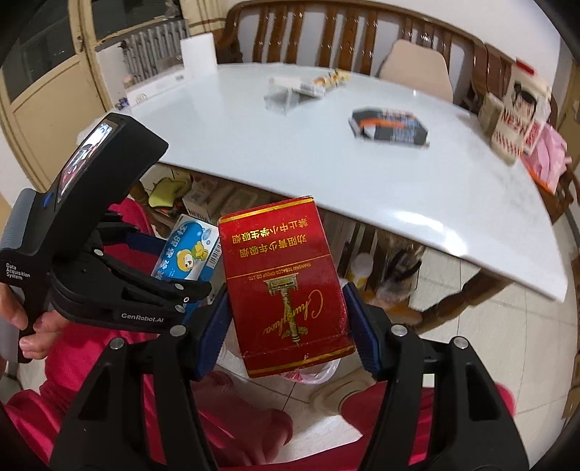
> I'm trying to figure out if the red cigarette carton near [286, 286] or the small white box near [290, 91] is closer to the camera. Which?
The red cigarette carton
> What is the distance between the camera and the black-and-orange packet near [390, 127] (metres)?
0.222 metres
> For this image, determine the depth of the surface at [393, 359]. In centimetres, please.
6.2 centimetres
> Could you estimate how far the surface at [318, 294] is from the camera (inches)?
4.0 inches
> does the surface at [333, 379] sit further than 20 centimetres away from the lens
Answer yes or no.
Yes
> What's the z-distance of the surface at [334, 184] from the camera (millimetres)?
203 millimetres
